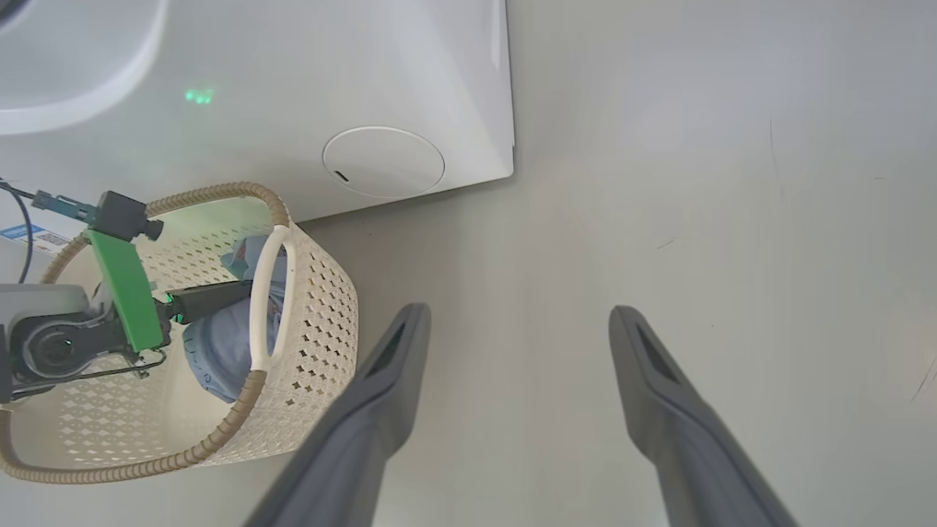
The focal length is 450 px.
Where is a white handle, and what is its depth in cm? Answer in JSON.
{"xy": [281, 236], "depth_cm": 32.6}
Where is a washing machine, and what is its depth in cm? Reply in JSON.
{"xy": [167, 53], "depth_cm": 28.4}
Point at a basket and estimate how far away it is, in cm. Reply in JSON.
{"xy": [118, 427], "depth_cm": 42.6}
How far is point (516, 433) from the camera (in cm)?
36.0
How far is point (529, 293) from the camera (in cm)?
40.5
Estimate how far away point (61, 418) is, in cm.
38.7
